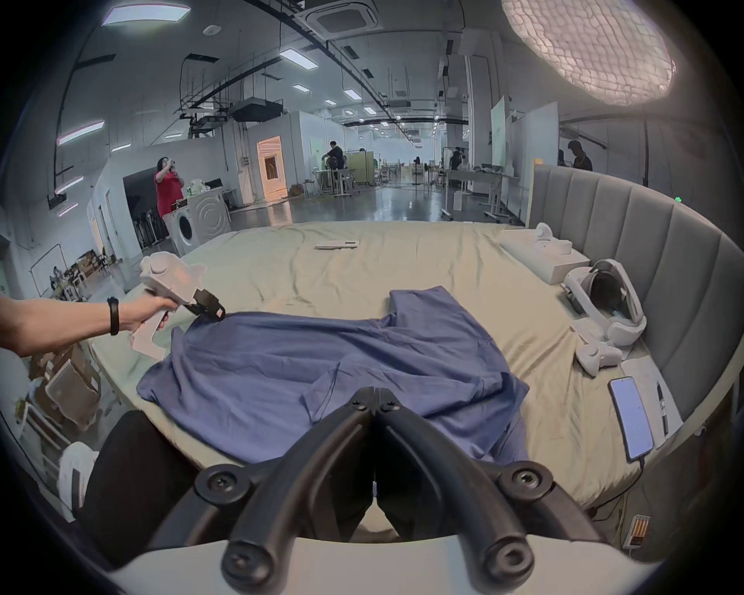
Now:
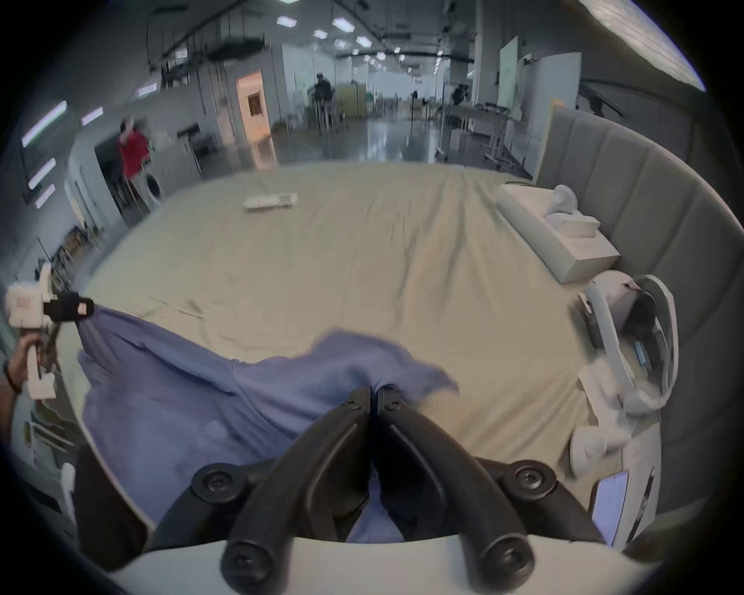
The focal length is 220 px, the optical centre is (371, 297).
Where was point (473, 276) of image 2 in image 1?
[492, 282]
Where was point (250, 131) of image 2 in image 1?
[268, 193]
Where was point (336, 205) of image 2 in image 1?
[391, 248]
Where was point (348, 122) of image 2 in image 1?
[359, 187]
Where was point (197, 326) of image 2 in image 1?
[309, 311]
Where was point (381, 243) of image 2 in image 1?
[432, 268]
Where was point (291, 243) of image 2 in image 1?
[369, 267]
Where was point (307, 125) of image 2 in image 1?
[321, 189]
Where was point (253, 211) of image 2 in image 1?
[323, 249]
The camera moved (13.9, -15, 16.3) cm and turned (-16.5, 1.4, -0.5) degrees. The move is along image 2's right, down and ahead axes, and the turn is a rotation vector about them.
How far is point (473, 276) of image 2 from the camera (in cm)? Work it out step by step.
Match in image 1: (492, 282)
Lens distortion: too large to triangulate
Depth ≈ 33.0 cm
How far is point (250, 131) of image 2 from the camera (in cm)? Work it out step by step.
Match in image 1: (268, 193)
Lens distortion: too large to triangulate
Depth ≈ 489.5 cm
